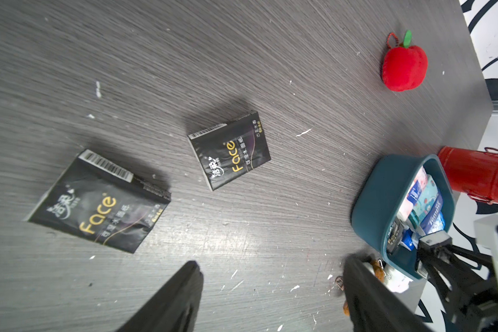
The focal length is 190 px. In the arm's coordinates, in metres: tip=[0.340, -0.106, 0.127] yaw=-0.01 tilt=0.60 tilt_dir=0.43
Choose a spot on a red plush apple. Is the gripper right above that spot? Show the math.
Red plush apple: pixel (406, 61)
Where the gripper would land: (207, 196)
Error right in the image ≈ 0.257 m
Error up in the image ≈ 0.135 m
Image right, in the arm's axes = (cos(yaw), sin(yaw)) = (cos(-0.01), sin(-0.01)) = (1.000, -0.010)
Image up, in the arm's axes = (-sin(yaw), cos(yaw)) = (0.010, 1.000)
Move = error right × image right + error up × image up = 0.257 × (1.000, -0.010) + 0.135 × (0.010, 1.000) = (0.258, 0.132) m
Goal = tip + move = (0.340, -0.106) + (0.258, 0.132) = (0.598, 0.026) m
Distance to move = √(0.258² + 0.132²) = 0.290 m
Lined up (within 0.02 m)? 0.290 ≥ 0.02, so no
